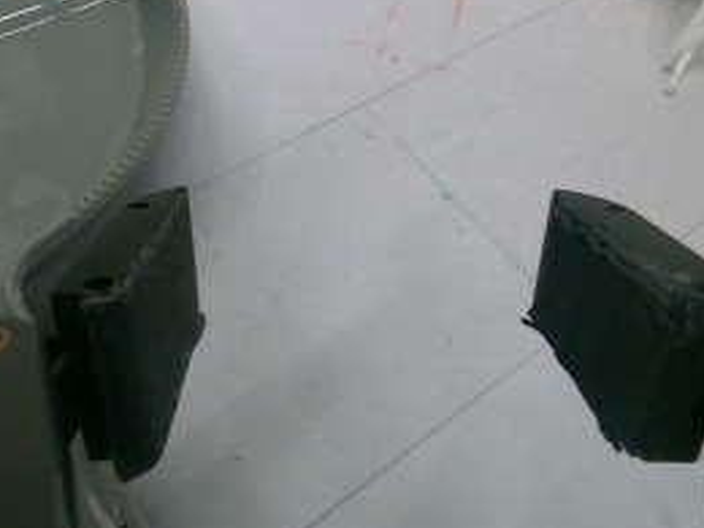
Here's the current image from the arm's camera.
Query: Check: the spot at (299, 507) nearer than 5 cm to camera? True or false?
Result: False.
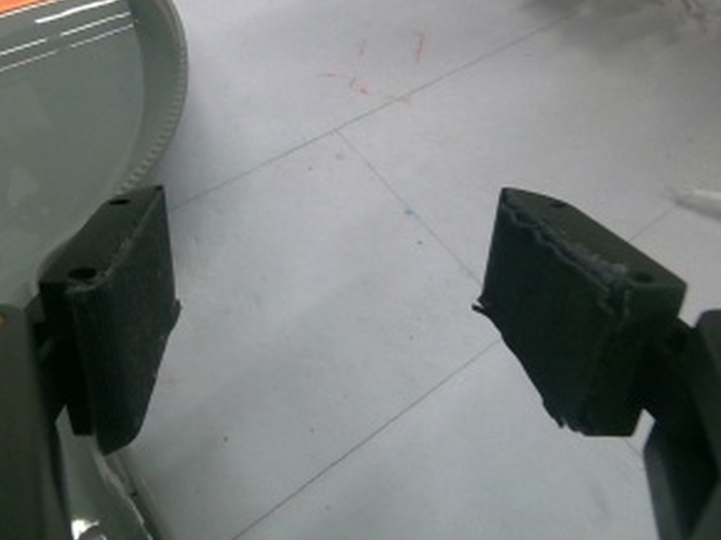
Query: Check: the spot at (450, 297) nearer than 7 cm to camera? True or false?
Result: False.
